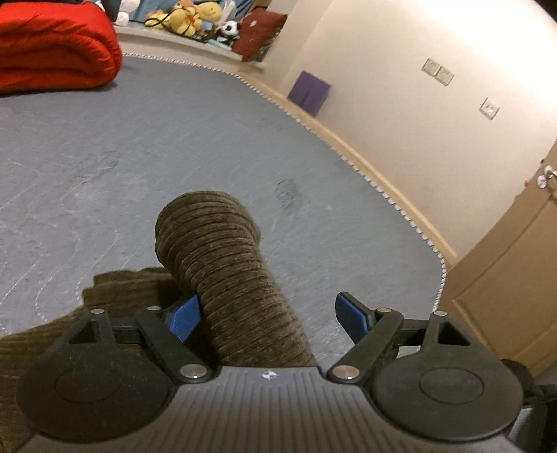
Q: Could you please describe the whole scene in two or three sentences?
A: A black gripper with blue tips is over a large grey padded surface, with a crumpled dark brown cloth between its fingers. A bulky red bundle of fabric lies on the far left, and plush toys and a red cushion sit along the far edge. A pale wall with switches or sockets and a brown door are on the right.
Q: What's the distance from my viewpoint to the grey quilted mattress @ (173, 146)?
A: approximately 49.3 centimeters
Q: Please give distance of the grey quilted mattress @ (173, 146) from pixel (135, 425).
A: approximately 53.7 centimeters
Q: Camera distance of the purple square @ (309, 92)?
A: approximately 131.8 centimeters
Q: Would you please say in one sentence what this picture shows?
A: The picture shows a black gripper with blue tips around a dark brown cloth on a grey mattress-like surface in a room.
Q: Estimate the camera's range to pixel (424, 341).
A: approximately 7.1 centimeters
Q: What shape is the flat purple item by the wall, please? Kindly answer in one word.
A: Square
